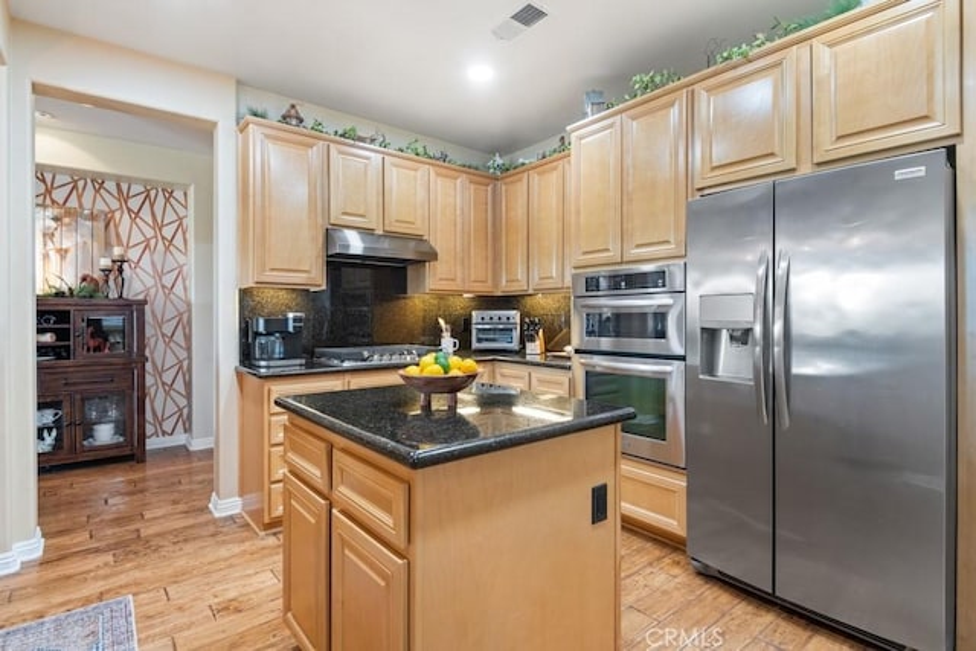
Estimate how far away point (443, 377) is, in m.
1.616
